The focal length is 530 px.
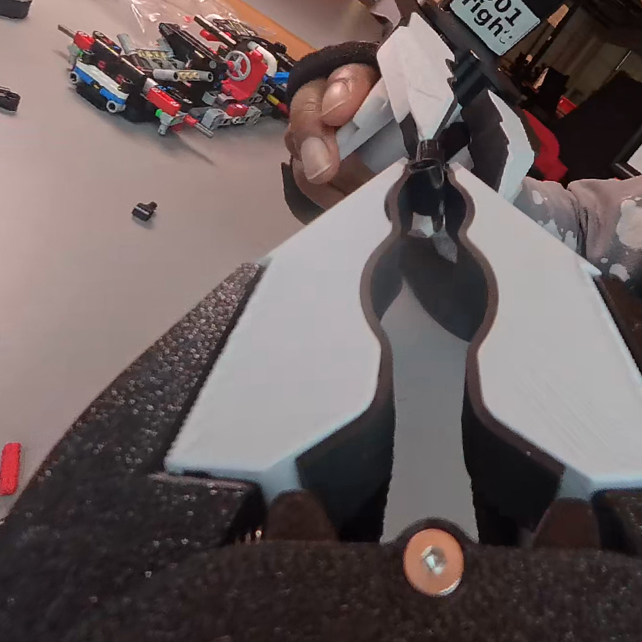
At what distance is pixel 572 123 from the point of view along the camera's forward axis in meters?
1.30

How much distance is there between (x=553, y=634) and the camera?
50mm

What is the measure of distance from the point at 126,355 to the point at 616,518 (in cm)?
21.5

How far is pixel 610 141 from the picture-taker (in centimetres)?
111.3

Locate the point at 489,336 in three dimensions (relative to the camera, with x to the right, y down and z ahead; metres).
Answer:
(0.027, 0.002, 0.081)

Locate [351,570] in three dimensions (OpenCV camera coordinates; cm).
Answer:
(0.4, 2.3, 5.7)

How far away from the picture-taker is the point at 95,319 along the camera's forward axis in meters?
0.25

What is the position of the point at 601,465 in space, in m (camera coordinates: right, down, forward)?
(0.035, 0.017, 0.063)

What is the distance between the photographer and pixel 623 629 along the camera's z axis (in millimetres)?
49

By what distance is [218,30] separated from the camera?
0.41m

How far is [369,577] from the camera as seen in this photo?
0.184 feet

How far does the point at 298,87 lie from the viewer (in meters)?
0.24

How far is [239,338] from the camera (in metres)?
0.09
